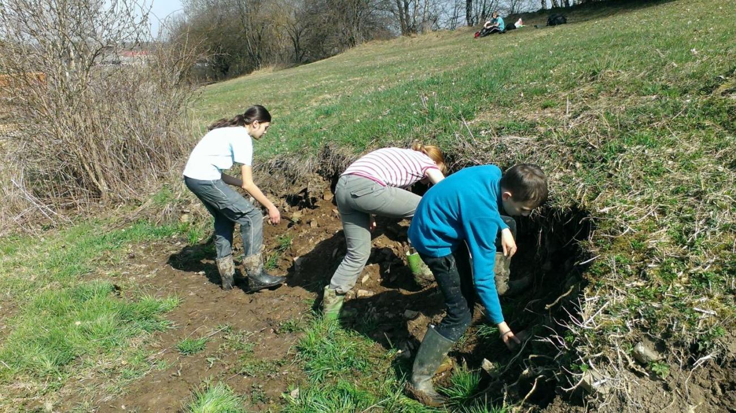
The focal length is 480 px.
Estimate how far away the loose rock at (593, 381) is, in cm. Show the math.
Edge pixels: (580, 381), (609, 381)
Actual size ≈ 14.4 cm
Size in pixels = 609 − 580 = 29 px
Distance from the camera = focal length × actual size ÷ size in pixels = 480 × 14.4 ÷ 29 = 238.3 cm
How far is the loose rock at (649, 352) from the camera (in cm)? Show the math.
Edge pixels: (642, 339), (657, 361)
Actual size ≈ 13.8 cm
Size in pixels = √((657 − 642)² + (361 − 339)²) = 27 px
Distance from the camera = focal length × actual size ÷ size in pixels = 480 × 13.8 ÷ 27 = 245.3 cm
